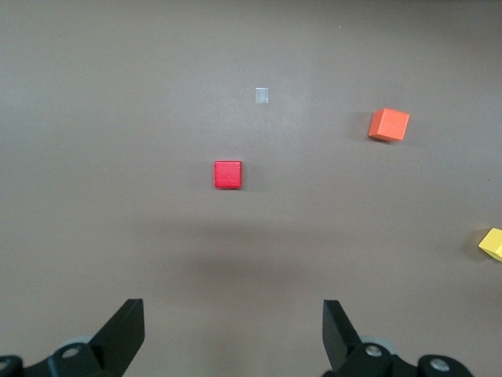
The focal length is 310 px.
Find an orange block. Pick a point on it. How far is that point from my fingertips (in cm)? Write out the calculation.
Where the fingertips would meet: pixel (234, 306), depth ≈ 16.4 cm
Orange block: pixel (389, 122), depth ≈ 55.6 cm
Ahead = object depth - fingertip depth = 55.6 - 16.4 = 39.2 cm
Right of the fingertips ≈ 26.0 cm
Down from the fingertips ≈ -19.0 cm
Distance = √(ahead² + right² + down²) = √(39.2² + 26.0² + (-19.0)²) = 50.7 cm
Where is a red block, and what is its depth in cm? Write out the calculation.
Pixel: (227, 170)
Opposite edges: (214, 175), (241, 175)
Apparent span = 241 - 214 = 27 px
True span ≈ 4.9 cm
Depth = focal length · true span / apparent span = 310 · 4.9 / 27 = 56.3 cm
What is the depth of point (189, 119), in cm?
59.7
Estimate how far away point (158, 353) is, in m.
0.658
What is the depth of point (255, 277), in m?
0.638
